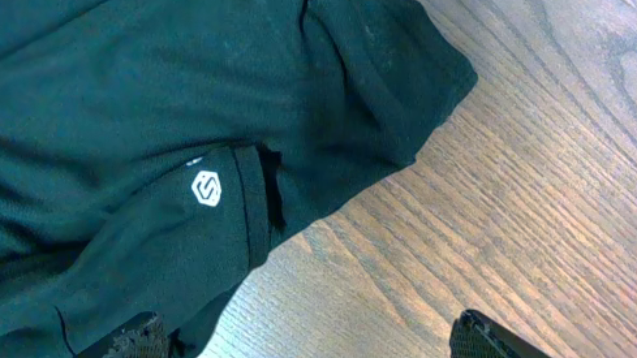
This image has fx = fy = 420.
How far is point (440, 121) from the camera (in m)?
0.274
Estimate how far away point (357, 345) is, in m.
0.272
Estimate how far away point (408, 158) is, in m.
0.268
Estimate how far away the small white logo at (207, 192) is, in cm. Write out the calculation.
Physical size ≈ 1.8 cm
Edges: (207, 171), (207, 205)
Size in pixels = 205 − 171 = 34 px
Distance = focal length × physical size ÷ size in pixels = 420 × 1.8 ÷ 34 = 22.2 cm
